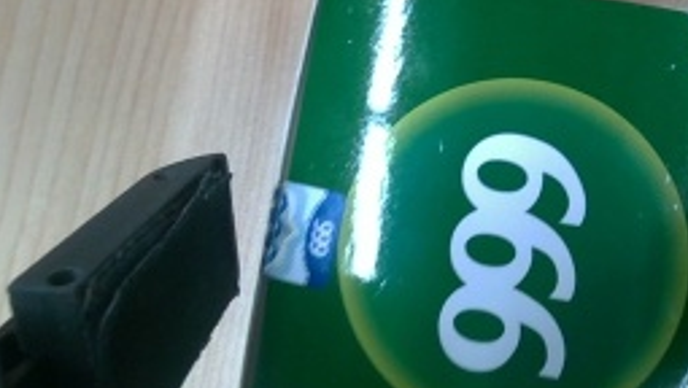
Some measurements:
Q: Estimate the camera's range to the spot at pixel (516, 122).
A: Around 0.089 meters.
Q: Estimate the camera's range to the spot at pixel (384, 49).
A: Around 0.093 meters.
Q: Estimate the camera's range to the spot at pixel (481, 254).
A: Around 0.089 meters.
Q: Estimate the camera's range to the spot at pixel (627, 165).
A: Around 0.086 meters.
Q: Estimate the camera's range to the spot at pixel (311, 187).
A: Around 0.094 meters.
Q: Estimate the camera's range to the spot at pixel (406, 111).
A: Around 0.092 meters.
